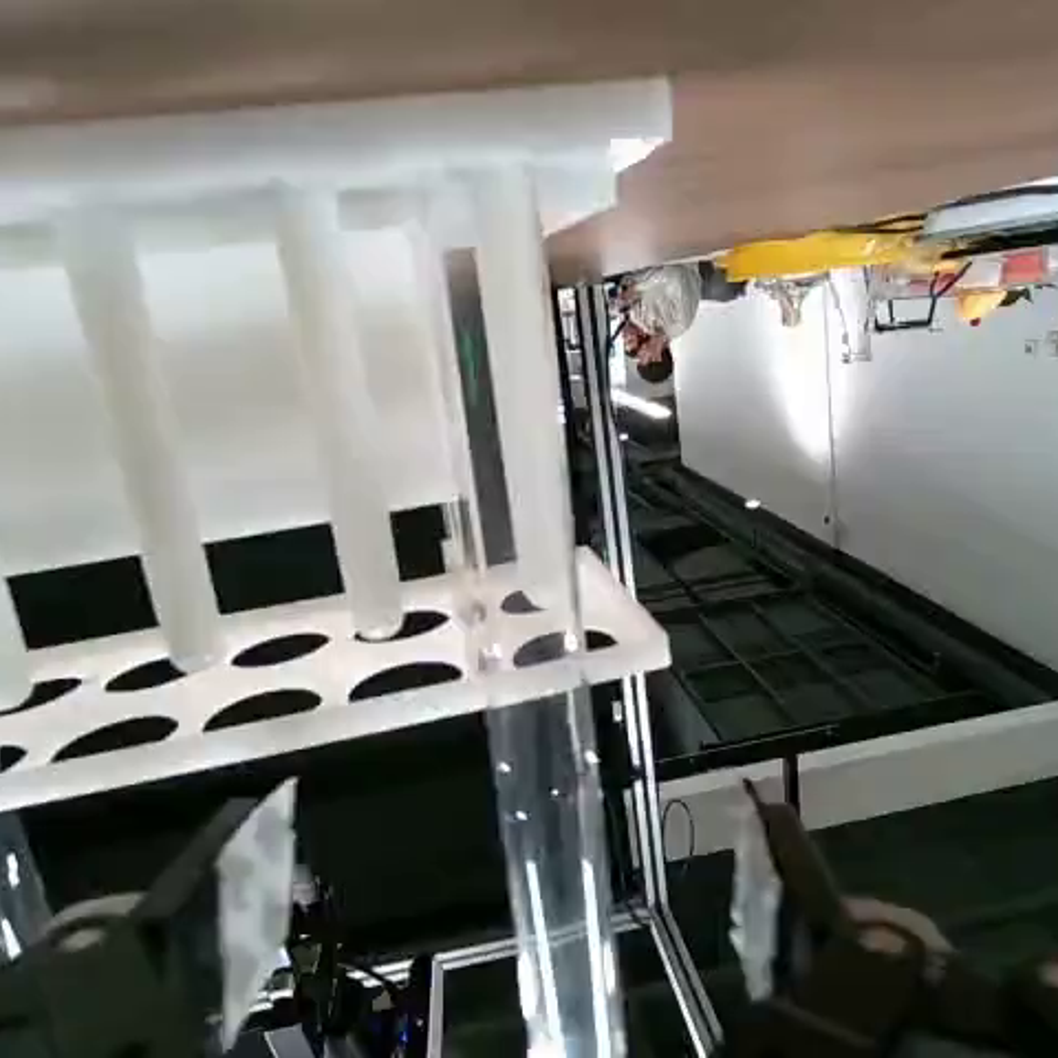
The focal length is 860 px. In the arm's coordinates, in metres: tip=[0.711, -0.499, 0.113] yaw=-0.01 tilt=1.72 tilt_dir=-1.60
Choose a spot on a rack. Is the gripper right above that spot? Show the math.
Rack: pixel (250, 682)
Where the gripper would land: (516, 818)
Offset right in the image ≈ -0.055 m
Offset up in the image ≈ -0.028 m, after correcting for the viewing angle (in raw pixels, the point is above the landing spot)
Image right, in the arm's axes = (cos(yaw), sin(yaw)) = (cos(-0.01), sin(-0.01)) = (1.000, -0.010)
Image up, in the arm's axes = (-sin(yaw), cos(yaw)) = (0.010, 1.000)
Move = offset right × image right + offset up × image up = -0.055 × (1.000, -0.010) + (-0.028) × (0.010, 1.000) = (-0.055, -0.027) m
New position = tip + move = (0.711, -0.499) + (-0.055, -0.027) = (0.656, -0.526) m
Length of the move = √((-0.055)² + (-0.027)²) = 0.061 m
Lined up (within 0.02 m)? 0.061 ≥ 0.02, so no
